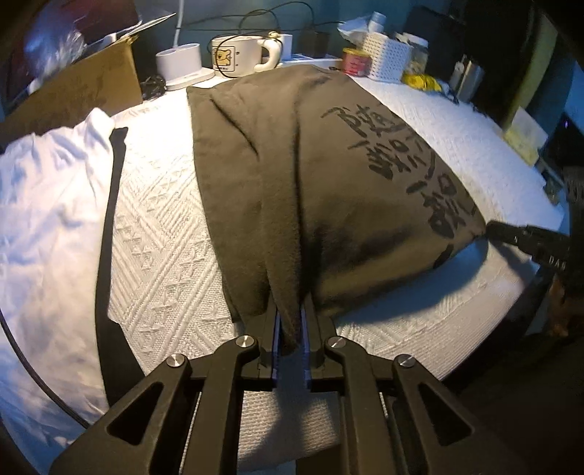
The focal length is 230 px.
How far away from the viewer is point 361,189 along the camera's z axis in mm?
155

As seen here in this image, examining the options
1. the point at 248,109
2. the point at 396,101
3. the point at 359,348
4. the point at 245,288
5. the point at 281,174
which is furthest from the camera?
the point at 396,101

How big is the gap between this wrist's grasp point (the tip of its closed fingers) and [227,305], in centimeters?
3.7

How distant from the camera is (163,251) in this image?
138mm

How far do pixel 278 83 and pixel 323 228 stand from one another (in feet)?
0.789

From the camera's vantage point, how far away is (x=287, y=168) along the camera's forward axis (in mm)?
147

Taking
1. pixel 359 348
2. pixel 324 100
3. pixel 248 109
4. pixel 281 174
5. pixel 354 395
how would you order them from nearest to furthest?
1. pixel 354 395
2. pixel 359 348
3. pixel 281 174
4. pixel 248 109
5. pixel 324 100

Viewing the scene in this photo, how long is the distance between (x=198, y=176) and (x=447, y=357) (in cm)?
23.7

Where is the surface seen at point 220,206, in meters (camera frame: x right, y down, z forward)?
(-0.048, -0.024, 0.149)

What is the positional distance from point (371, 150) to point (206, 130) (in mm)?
164

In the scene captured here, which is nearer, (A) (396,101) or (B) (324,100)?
(B) (324,100)

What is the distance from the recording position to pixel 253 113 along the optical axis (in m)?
0.195

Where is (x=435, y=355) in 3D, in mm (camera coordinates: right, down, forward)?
(100, 79, 115)

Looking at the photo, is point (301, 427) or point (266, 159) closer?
point (301, 427)

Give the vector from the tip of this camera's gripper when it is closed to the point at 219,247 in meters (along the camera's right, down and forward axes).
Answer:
(-0.043, -0.031, 0.004)

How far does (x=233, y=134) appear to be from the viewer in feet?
0.621

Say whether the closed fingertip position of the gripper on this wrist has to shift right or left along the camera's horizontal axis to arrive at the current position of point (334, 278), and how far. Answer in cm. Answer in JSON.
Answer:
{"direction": "right", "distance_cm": 2.6}

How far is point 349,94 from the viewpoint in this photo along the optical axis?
0.891ft

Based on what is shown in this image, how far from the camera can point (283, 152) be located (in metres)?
0.158

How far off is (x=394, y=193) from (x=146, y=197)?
206mm

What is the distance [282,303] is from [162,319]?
0.254 feet

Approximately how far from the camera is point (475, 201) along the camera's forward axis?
7.99 inches

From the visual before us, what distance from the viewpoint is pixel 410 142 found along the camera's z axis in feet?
0.712

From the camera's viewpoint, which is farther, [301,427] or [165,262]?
[165,262]

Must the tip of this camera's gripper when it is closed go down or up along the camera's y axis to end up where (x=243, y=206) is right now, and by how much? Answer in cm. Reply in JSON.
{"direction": "up", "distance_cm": 5.8}

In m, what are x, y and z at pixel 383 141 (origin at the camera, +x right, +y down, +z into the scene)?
(0.101, -0.108, 0.210)

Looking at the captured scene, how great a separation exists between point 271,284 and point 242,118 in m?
0.170
